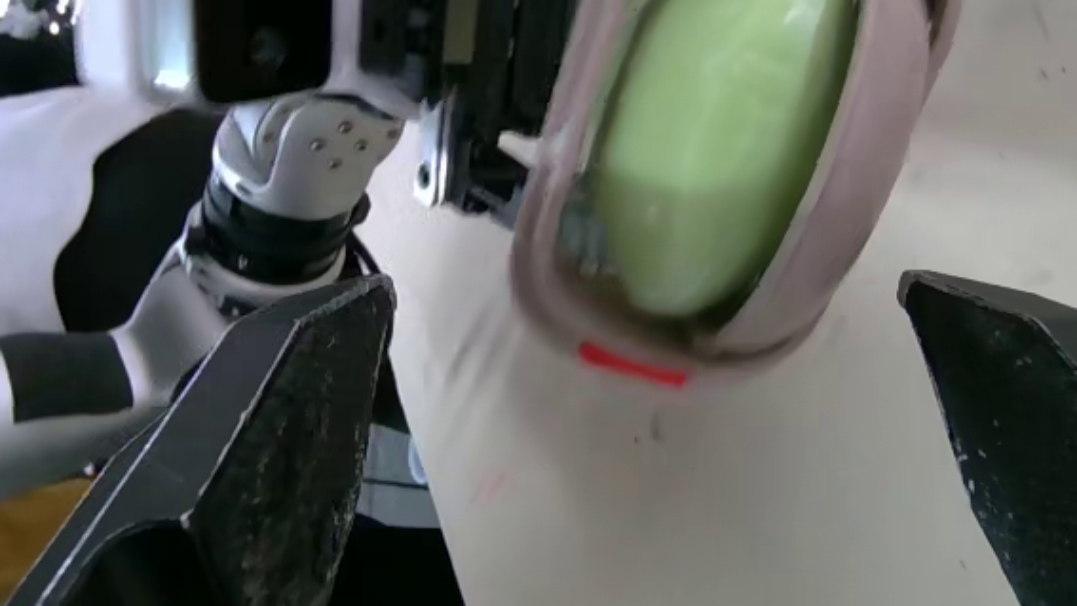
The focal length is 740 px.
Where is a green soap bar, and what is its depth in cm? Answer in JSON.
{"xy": [730, 84], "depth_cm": 8.8}
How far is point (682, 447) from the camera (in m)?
0.207
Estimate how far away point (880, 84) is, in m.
0.086
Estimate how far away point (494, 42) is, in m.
0.168
